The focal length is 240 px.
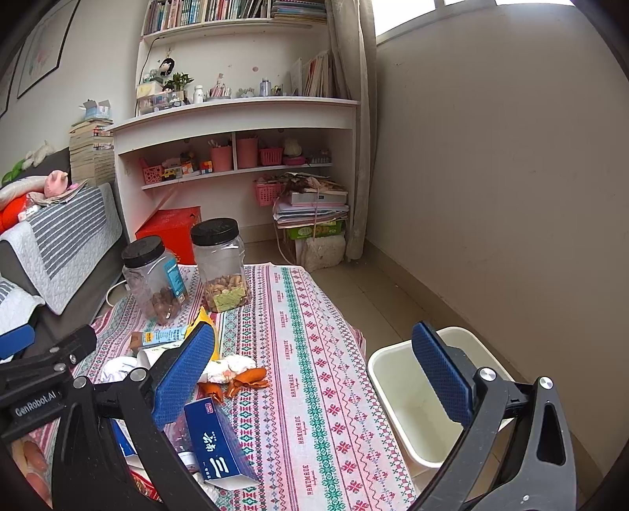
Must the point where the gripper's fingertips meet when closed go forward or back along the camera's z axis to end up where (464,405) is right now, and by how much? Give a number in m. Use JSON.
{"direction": "back", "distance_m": 0.071}

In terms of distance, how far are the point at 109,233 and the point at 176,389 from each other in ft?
3.99

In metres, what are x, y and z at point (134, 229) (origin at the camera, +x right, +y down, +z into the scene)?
(-0.766, -0.117, 0.814)

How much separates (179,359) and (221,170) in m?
1.14

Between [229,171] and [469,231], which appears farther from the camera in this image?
[229,171]

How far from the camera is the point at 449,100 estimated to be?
54.6 centimetres

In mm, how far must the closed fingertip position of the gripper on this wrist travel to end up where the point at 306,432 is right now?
215

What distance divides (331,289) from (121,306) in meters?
0.76

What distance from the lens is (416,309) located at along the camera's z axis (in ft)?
2.75

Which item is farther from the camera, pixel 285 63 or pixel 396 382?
pixel 285 63

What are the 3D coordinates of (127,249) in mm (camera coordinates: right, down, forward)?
(-362, -15, 365)

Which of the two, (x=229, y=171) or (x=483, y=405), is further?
(x=229, y=171)

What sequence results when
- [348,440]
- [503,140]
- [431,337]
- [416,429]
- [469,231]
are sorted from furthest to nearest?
1. [469,231]
2. [503,140]
3. [416,429]
4. [348,440]
5. [431,337]

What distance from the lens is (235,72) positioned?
95.6 centimetres

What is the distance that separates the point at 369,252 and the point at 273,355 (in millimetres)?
880

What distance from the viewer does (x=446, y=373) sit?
0.07 metres

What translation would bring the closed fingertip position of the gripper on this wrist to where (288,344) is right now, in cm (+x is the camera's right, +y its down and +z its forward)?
(-4.5, 10.9, 25.2)

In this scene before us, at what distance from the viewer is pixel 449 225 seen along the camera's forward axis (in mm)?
679

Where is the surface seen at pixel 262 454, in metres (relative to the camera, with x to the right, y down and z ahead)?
(-0.063, 0.236, 0.213)

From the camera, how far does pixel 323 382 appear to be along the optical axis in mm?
315

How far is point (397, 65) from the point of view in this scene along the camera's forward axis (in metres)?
0.70

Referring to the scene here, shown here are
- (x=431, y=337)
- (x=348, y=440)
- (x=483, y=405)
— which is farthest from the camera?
(x=348, y=440)

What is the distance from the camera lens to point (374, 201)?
1.08m

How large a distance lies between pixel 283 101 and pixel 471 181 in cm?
67.5

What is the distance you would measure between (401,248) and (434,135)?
0.47 metres

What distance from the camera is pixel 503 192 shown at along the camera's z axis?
0.47 m

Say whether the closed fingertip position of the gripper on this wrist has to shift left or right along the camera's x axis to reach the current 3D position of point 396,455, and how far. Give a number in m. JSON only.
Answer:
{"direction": "right", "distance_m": 0.096}
